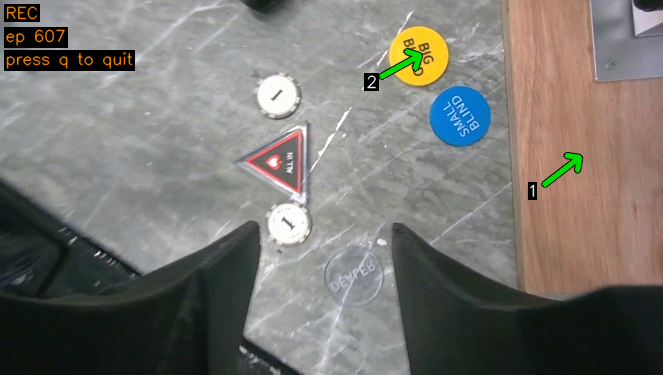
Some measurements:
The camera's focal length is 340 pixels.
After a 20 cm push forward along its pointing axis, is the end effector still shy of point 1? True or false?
False.
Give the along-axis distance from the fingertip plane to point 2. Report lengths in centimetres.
18.6 cm.
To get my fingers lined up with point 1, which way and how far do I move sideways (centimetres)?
20.2 cm right.
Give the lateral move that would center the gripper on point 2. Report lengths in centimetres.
7.4 cm right.
